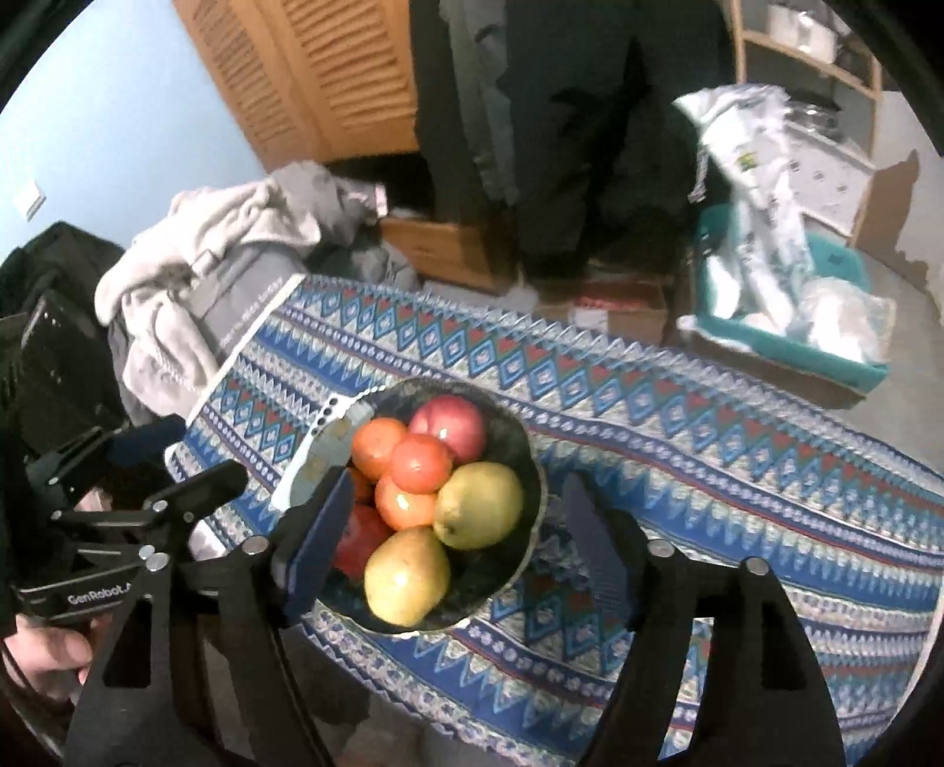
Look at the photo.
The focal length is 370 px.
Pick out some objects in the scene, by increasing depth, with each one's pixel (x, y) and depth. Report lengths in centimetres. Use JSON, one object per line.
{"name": "yellow pear", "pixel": [407, 575], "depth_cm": 23.1}
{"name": "dark round bowl", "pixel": [478, 576], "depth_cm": 25.3}
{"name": "yellow pear", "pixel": [481, 503], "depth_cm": 25.9}
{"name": "red apple", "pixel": [364, 531], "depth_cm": 28.0}
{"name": "red apple", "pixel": [454, 420], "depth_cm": 30.4}
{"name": "beige cloth", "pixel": [169, 363], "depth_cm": 43.1}
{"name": "cardboard box", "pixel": [633, 309], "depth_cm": 64.4}

